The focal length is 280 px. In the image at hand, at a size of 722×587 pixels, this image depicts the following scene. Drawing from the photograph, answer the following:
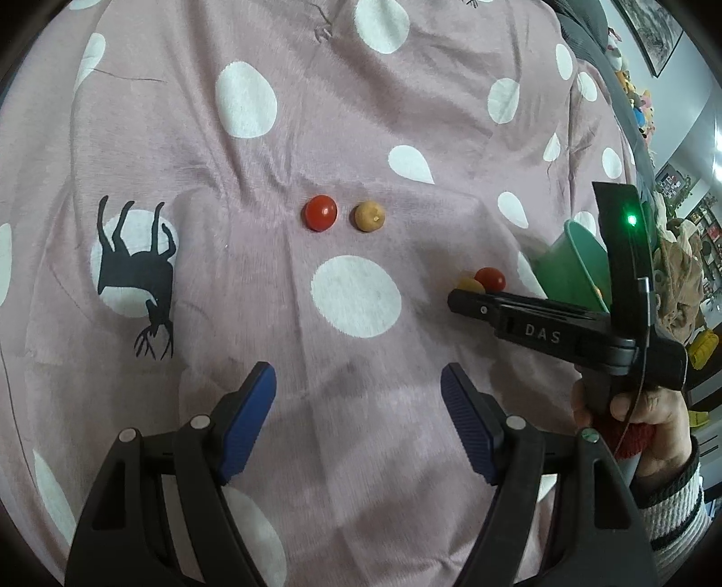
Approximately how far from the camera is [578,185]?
1.262 feet

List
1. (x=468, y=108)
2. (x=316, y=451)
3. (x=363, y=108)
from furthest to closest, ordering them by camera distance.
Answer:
1. (x=468, y=108)
2. (x=363, y=108)
3. (x=316, y=451)

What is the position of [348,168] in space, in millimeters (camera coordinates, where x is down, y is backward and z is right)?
(-113, -230, -11)

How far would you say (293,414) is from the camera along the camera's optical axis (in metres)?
0.140

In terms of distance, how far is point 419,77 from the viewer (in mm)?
223

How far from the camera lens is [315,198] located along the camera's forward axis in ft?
0.695

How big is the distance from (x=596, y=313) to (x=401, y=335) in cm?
14.5

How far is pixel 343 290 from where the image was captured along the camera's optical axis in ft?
0.658

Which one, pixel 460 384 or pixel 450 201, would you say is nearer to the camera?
pixel 460 384

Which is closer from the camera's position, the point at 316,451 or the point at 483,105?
the point at 316,451

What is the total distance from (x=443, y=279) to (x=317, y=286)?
11.3 cm

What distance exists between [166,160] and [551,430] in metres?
0.352

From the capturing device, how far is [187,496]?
4.3 centimetres

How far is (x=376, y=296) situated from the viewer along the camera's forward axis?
0.207m

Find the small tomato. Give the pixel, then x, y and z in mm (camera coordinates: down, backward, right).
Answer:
(319, 213), at (-64, -211, -33)

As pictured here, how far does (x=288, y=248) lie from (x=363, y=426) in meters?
0.137

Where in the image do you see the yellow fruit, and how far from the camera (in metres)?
[469, 285], 0.218 metres

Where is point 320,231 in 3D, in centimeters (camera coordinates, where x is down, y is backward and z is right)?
(-5.2, -22.3, -3.4)

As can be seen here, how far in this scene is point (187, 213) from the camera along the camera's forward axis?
0.479 feet
